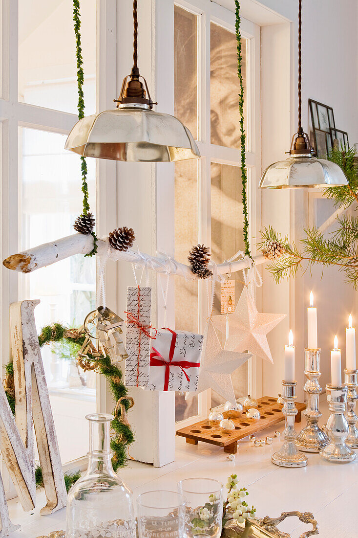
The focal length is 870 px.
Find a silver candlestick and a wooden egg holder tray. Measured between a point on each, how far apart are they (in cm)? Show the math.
Silver candlestick: at (312, 410), depth ≈ 195.1 cm
Wooden egg holder tray: at (241, 426), depth ≈ 198.8 cm
Offset across the image ≈ 16.3 cm
Depth offset = 198.8 - 195.1 = 3.7 cm
Total distance = sqrt(offset across the image^2 + depth offset^2) = sqrt(16.3^2 + 3.7^2) = 16.7 cm
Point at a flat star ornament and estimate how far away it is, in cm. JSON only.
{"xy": [218, 366], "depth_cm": 172.9}
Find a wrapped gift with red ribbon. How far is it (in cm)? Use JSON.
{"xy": [175, 361], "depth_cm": 165.1}
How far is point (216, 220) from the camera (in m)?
2.185
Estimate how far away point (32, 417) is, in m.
1.546
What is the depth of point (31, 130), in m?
1.664
